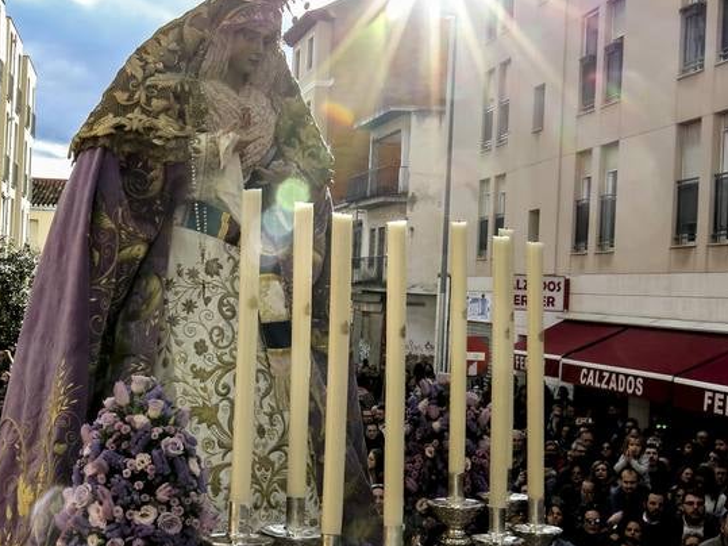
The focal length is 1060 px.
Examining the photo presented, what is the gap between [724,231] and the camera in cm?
1645

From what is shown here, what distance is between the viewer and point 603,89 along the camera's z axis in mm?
20956

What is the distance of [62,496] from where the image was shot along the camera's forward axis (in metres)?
3.38

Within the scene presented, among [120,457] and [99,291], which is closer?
[120,457]

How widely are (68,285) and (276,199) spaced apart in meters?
0.92

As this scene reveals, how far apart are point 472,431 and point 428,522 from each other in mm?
347

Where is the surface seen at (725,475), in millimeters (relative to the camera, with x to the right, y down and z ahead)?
(3697, 2083, 11502)

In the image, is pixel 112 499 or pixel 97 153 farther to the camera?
pixel 97 153

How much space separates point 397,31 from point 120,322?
129ft

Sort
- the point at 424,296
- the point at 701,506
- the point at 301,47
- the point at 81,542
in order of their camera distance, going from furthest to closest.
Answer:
the point at 301,47 → the point at 424,296 → the point at 701,506 → the point at 81,542

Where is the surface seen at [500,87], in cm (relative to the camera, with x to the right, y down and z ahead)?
(330, -460, 2670)

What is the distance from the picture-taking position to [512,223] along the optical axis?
2536 centimetres

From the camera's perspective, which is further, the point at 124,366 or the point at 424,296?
the point at 424,296

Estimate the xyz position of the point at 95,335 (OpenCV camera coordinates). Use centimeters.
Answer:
(-93, 22, 359)

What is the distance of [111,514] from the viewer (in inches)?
105

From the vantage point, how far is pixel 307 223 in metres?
2.57

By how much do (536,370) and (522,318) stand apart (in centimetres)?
1812

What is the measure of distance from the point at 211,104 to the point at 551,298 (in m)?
18.7

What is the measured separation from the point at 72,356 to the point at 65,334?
0.08 meters

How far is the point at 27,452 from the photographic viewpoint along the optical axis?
3529 millimetres

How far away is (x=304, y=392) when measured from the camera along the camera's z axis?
2581 millimetres

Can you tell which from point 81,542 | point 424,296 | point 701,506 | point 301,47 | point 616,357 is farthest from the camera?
point 301,47

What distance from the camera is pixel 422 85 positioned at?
39.6 metres
